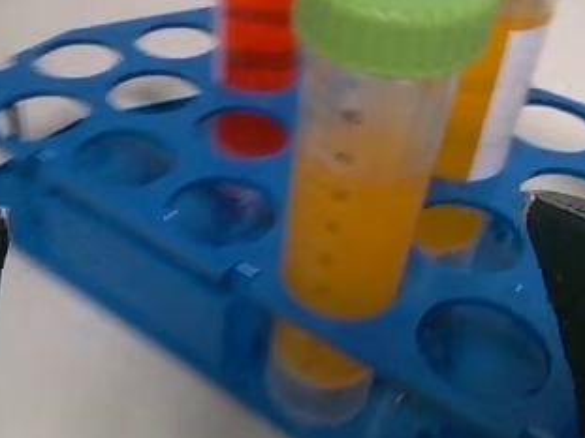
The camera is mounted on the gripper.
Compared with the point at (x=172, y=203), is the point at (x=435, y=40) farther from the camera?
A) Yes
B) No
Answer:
B
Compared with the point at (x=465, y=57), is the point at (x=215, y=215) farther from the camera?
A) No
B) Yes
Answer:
B
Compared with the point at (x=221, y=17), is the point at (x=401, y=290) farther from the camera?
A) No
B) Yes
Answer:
A
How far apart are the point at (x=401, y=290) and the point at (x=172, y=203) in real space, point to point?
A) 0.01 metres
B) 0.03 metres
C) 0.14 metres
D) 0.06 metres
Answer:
D
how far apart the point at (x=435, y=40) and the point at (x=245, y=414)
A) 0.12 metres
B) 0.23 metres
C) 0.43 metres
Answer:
A
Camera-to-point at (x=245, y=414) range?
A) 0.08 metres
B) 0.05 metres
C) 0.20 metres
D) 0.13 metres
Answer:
C
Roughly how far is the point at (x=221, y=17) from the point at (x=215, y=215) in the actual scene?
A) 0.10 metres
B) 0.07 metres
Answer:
B
